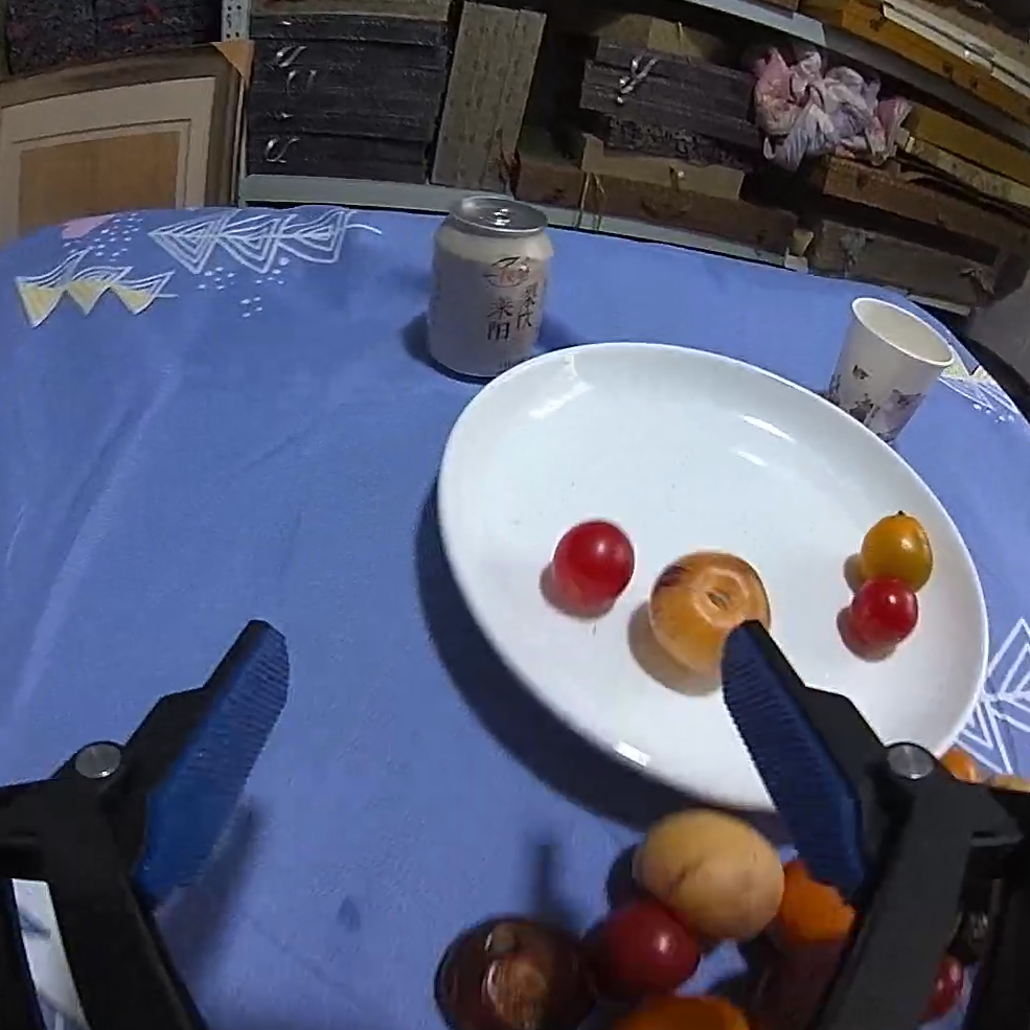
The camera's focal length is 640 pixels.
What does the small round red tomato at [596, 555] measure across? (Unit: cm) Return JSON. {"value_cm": 3.0}
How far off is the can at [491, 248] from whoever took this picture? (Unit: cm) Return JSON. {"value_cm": 30.9}
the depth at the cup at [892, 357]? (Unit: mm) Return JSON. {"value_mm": 308}
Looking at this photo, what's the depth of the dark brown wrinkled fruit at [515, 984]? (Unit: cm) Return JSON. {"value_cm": 12.4}
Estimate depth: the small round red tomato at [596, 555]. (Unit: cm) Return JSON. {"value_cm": 22.9}
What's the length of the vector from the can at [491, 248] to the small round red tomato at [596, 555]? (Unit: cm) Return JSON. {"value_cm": 16.7}
